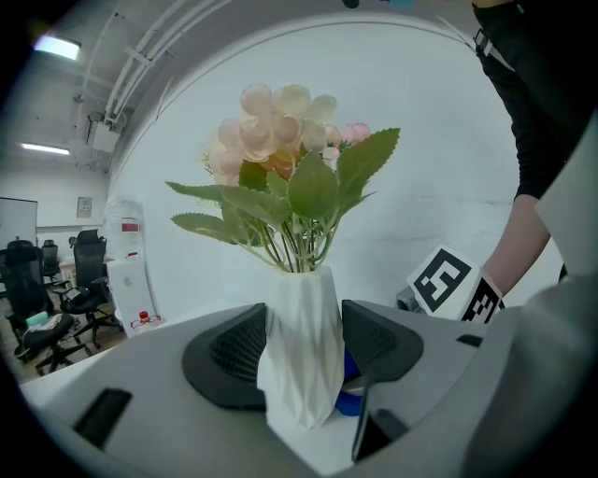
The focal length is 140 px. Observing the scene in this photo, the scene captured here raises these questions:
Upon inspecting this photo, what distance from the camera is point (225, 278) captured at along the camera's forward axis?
1.578ft

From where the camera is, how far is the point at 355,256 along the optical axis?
0.357 m

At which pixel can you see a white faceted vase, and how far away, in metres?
(301,345), 0.081 metres

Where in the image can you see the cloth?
(348,380)

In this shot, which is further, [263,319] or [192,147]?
[192,147]

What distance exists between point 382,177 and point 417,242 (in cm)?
19.2

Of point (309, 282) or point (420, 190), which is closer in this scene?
point (309, 282)

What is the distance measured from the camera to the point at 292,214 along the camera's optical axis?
0.081m

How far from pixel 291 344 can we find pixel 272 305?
0.101 feet

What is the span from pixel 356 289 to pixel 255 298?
1.065 ft

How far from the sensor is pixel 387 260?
33.1 centimetres

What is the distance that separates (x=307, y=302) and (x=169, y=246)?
85.8 cm

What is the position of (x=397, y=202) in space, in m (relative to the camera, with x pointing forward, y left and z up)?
(0.317, -0.251, 0.091)

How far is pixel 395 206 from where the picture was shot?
1.049ft

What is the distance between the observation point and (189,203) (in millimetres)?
530

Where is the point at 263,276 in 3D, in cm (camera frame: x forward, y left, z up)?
(43.6, 11.7, -12.8)

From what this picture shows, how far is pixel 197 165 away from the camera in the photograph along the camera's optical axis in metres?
0.514

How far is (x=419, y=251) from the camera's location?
304mm
